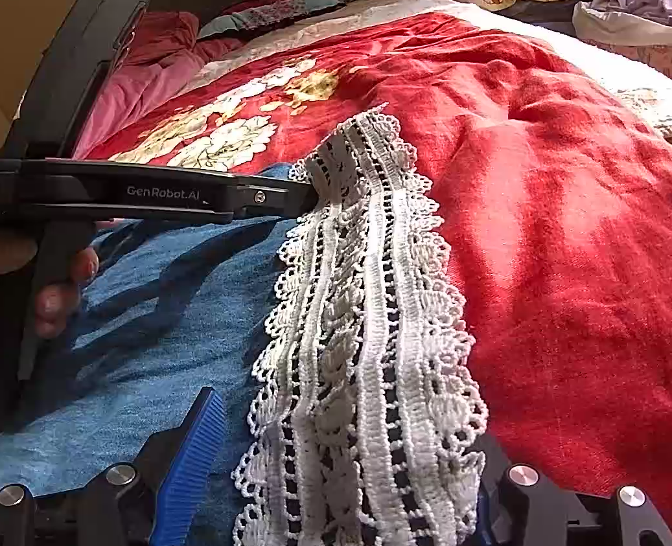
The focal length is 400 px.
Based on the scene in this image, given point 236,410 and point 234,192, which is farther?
point 234,192

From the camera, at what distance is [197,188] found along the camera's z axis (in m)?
0.137

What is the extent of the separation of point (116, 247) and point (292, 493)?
206 mm

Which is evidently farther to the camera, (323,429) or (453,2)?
(453,2)

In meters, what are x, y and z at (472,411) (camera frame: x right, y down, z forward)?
(0.031, 0.031, 0.083)

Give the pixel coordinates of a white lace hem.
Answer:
(371, 364)

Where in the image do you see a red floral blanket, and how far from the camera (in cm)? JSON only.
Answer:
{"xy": [617, 261], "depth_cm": 11.7}

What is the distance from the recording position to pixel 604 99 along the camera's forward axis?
0.596 ft

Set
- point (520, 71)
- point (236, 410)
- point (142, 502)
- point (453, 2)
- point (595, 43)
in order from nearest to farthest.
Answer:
point (142, 502), point (236, 410), point (520, 71), point (453, 2), point (595, 43)

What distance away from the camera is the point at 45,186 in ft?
0.353

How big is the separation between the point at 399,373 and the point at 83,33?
0.532 feet

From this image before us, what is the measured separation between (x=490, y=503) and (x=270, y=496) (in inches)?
2.09

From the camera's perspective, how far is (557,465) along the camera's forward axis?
83mm

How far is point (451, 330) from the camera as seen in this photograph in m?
0.098

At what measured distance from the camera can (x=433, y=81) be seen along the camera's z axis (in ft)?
0.778

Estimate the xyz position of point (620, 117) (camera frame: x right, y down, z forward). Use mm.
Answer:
(154, -87, 163)

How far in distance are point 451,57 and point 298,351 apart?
260 millimetres

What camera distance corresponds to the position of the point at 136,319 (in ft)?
0.551

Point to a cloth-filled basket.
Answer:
(650, 21)

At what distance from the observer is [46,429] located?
13.9 cm
